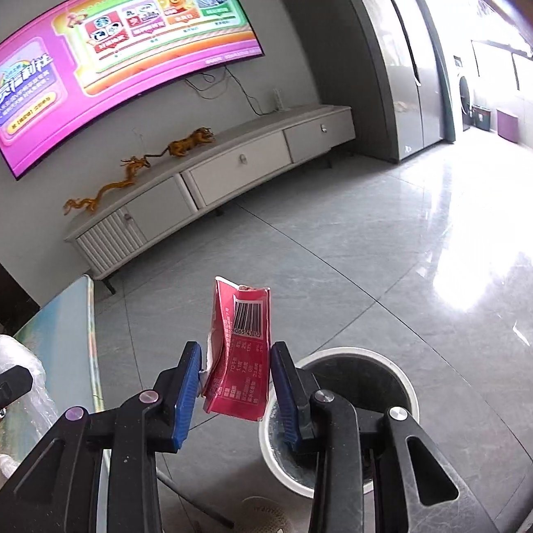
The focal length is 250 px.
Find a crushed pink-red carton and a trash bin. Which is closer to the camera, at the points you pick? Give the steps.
Crushed pink-red carton: pixel (235, 376), depth: about 11.7 cm
Trash bin: pixel (363, 376), depth: about 38.4 cm
Compare the depths: 11.7 < 38.4
Closer to the camera: crushed pink-red carton
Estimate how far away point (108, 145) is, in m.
1.043
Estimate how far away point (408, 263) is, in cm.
75.1
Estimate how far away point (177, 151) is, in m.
1.117
